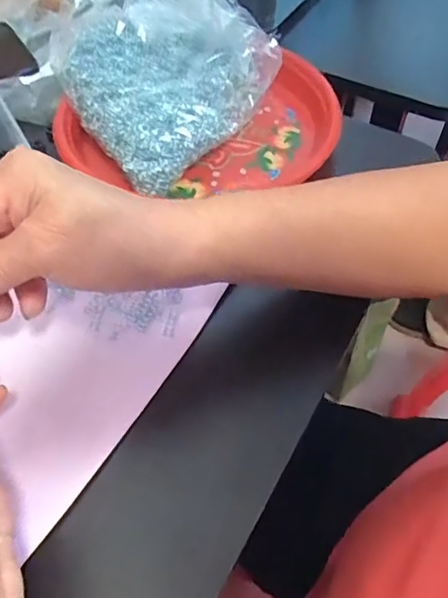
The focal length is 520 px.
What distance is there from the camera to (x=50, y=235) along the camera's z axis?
231 millimetres

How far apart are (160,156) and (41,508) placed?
26.0cm

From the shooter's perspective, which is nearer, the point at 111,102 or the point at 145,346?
the point at 145,346

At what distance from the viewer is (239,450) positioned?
0.365 meters

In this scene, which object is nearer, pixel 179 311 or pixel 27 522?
pixel 27 522

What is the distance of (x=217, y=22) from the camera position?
1.459ft

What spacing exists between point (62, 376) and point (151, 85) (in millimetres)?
251

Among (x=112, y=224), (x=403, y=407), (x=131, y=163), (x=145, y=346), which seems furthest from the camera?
(x=403, y=407)

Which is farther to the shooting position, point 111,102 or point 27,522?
point 111,102

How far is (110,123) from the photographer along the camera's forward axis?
417 millimetres

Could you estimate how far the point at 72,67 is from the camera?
45.0cm

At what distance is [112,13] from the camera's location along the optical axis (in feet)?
1.519

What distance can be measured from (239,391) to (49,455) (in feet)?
0.441

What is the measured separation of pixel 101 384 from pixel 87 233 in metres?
0.130

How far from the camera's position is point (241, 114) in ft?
1.558

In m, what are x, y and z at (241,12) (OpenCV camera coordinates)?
(0.015, -0.241, 0.434)

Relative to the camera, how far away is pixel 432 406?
3.452 ft

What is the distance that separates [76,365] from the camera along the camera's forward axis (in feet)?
1.113

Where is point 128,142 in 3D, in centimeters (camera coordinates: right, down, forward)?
(-7.5, -12.4, 41.0)

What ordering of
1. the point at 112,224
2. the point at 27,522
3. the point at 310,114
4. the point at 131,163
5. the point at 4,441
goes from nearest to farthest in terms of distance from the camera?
1. the point at 112,224
2. the point at 27,522
3. the point at 4,441
4. the point at 131,163
5. the point at 310,114

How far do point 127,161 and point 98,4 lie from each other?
159mm

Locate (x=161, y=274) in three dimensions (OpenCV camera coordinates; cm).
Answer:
(-3.1, -1.2, 25.7)

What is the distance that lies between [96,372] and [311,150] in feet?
0.913
